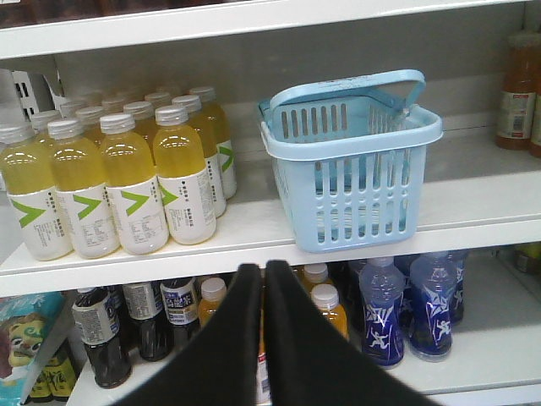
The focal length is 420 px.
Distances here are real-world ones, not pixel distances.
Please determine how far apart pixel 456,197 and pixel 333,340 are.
60.7 cm

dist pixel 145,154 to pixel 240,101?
34.3 cm

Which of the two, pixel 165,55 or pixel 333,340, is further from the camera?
pixel 165,55

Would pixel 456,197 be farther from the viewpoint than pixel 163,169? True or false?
true

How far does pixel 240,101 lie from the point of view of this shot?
82.6 cm

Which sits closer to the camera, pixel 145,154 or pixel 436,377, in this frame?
pixel 145,154

